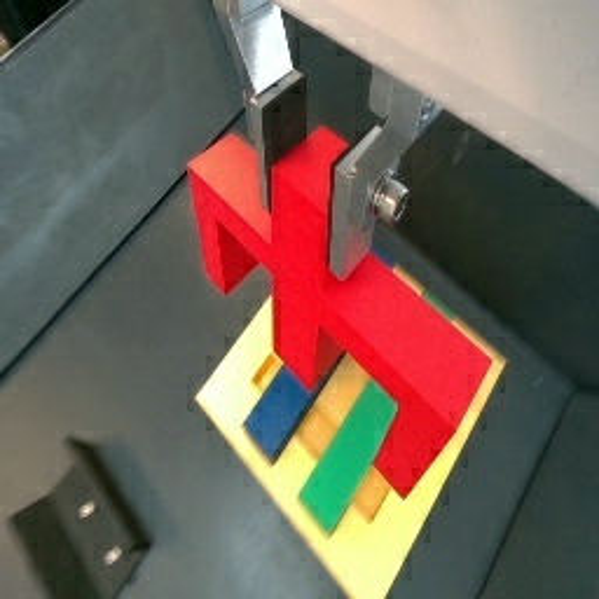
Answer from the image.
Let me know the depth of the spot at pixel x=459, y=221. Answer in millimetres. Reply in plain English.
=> The z-distance from the camera to the spot at pixel x=459, y=221 is 421 millimetres.
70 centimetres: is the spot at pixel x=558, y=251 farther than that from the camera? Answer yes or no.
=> no
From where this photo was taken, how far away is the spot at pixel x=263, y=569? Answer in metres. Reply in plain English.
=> The distance between the lens and the spot at pixel x=263, y=569 is 0.379 metres.
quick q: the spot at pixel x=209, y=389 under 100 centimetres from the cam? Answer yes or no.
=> yes
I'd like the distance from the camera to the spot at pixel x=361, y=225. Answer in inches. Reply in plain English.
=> Looking through the camera, the spot at pixel x=361, y=225 is about 5.0 inches away.
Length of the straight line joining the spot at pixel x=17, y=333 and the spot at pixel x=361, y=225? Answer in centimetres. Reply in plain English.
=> From the spot at pixel x=17, y=333 to the spot at pixel x=361, y=225 it is 51.3 centimetres.
